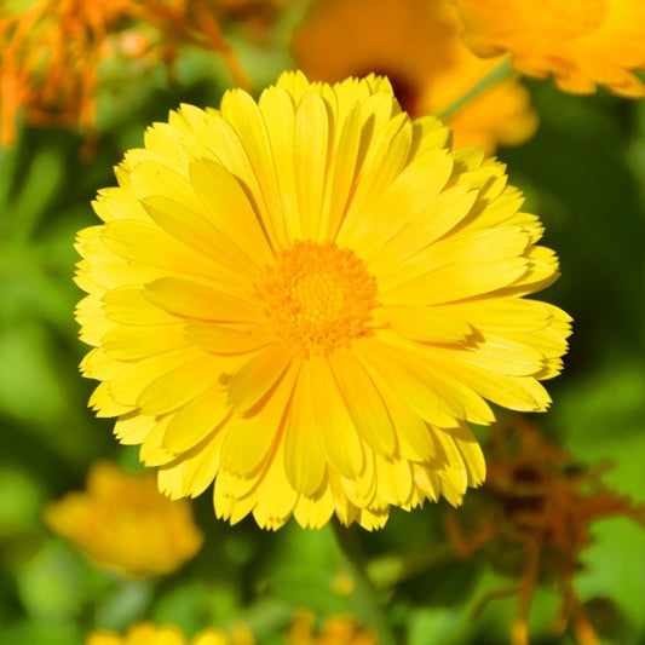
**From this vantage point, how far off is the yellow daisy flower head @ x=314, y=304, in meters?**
It's about 0.223 m away.

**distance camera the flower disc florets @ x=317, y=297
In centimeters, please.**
Looks like 22.2 cm.

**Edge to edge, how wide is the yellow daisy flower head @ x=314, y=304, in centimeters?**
About 6.4 cm, judging by the image.

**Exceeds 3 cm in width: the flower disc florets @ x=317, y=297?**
no

